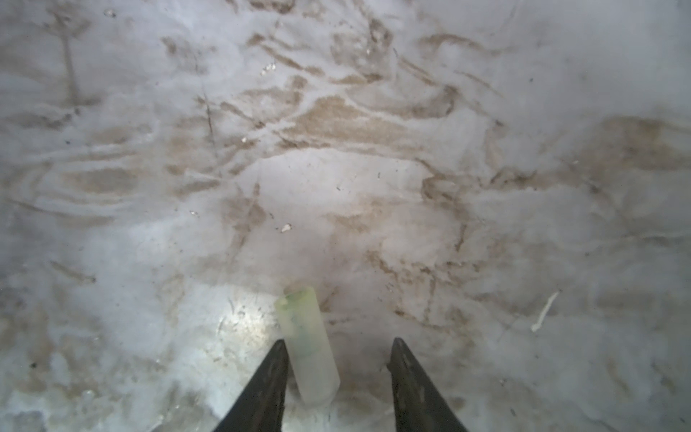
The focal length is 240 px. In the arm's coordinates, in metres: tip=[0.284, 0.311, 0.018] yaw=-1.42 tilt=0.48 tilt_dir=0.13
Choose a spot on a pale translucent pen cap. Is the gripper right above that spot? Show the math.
Pale translucent pen cap: pixel (308, 347)
Where the gripper would land: (342, 349)
Offset right in the picture: about -0.013 m
Offset up in the picture: about 0.001 m
Picture right, in the arm's axes = (cos(yaw), sin(yaw)) = (cos(-1.42), sin(-1.42)) = (0.150, -0.989)
Picture up, in the arm's axes = (-sin(yaw), cos(yaw)) = (0.989, 0.150)
Move = offset right * picture right + offset up * picture up = -0.013 * (0.150, -0.989) + 0.001 * (0.989, 0.150) = (-0.001, 0.013) m
Target = tip + move = (0.284, 0.311) + (-0.001, 0.013) = (0.283, 0.324) m
Length of the move = sqrt((-0.001)^2 + 0.013^2) = 0.013 m
Lined up (within 0.02 m)? 0.013 < 0.02, so yes
